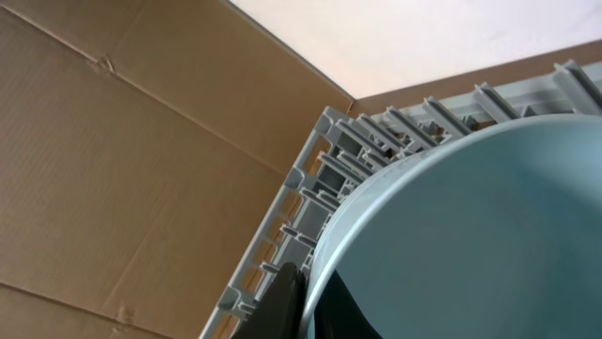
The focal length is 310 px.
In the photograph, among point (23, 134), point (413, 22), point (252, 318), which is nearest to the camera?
point (252, 318)

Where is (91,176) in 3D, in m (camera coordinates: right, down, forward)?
(-0.351, 0.011, 0.502)

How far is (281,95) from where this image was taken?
1.976 feet

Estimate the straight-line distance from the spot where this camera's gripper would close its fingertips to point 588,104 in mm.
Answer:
207

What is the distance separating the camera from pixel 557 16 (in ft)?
0.874

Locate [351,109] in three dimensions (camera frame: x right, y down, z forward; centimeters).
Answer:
(10.2, -12.9, 65.5)

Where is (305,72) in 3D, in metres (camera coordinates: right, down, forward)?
(0.003, -0.195, 0.615)

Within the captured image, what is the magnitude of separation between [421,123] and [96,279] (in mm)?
575

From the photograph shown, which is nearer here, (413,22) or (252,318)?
(252,318)

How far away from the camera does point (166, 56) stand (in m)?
0.524

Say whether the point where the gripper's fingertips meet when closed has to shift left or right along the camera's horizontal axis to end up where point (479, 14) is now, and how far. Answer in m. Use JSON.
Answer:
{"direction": "right", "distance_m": 0.179}

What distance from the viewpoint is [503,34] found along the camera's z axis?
1.022 feet

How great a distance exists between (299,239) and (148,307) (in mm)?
347

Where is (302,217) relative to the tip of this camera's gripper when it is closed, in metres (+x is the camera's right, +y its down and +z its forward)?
(-0.001, 0.036, 0.351)

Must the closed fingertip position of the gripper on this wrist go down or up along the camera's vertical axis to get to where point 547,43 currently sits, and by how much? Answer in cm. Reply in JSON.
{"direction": "up", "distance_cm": 15.7}

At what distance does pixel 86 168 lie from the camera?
49.8 centimetres

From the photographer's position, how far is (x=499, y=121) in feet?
0.767

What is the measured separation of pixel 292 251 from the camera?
0.441m

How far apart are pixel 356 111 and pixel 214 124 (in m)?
0.281

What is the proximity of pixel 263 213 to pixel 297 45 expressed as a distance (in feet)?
1.085

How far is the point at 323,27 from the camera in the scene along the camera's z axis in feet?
1.578

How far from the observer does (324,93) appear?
633 mm

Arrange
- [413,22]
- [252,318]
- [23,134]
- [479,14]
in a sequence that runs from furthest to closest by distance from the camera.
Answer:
[23,134] → [413,22] → [479,14] → [252,318]

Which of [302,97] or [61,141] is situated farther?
[302,97]

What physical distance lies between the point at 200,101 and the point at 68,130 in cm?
21.2

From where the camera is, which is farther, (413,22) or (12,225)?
(12,225)

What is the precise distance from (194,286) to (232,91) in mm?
376
